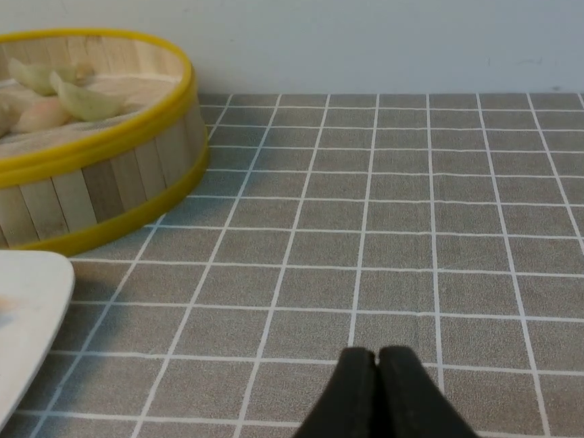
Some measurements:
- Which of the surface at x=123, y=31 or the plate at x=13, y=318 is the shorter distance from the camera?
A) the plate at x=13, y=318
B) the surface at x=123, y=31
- A
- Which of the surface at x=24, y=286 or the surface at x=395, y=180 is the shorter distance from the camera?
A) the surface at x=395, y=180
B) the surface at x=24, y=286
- B
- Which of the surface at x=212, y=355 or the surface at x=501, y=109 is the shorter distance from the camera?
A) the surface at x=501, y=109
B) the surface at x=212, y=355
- B
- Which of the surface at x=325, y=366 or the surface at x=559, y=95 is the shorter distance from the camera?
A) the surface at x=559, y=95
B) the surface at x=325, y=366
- B
